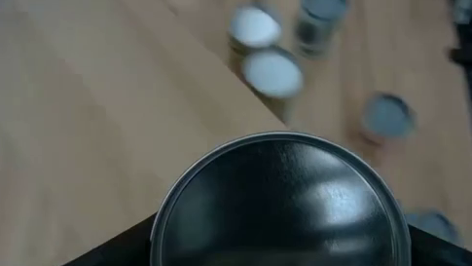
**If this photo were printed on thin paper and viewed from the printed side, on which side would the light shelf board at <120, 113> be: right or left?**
left

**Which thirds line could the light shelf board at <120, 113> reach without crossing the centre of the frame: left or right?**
left

